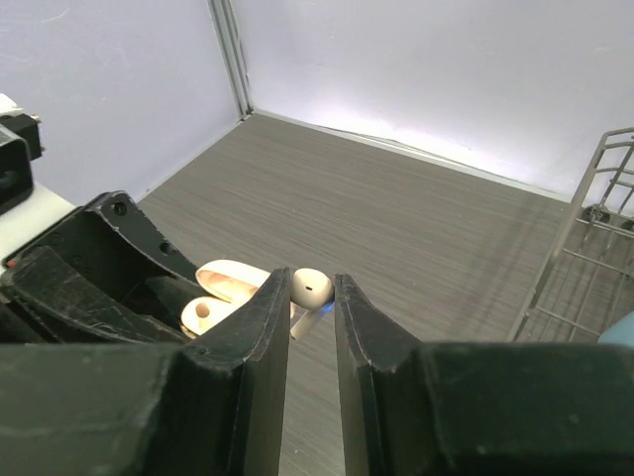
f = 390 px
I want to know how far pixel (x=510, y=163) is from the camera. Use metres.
Approximately 0.666 metres.
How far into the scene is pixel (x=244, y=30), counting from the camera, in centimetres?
Approximately 82.1 centimetres.
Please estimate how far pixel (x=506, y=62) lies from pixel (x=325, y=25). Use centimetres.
Approximately 32.4 centimetres.
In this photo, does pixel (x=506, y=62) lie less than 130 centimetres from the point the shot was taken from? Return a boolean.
True
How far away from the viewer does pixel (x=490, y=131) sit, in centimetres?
Approximately 65.0 centimetres.
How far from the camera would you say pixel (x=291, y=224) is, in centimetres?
Approximately 64.3 centimetres.
